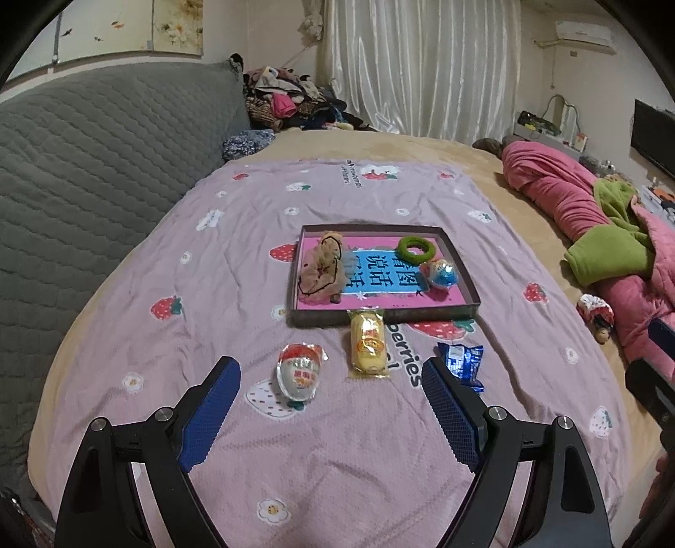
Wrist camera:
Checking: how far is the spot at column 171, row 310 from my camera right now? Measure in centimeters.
Close to 38.2 centimeters.

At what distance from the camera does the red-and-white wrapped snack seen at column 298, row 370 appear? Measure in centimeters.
It's about 28.0 centimeters away.

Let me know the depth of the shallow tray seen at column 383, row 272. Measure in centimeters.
Roughly 46.7 centimeters from the viewpoint.

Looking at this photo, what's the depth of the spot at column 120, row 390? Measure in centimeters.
25.8 centimeters.

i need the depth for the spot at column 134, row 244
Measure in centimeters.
Its depth is about 56.6 centimeters.

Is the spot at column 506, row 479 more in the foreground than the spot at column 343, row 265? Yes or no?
yes

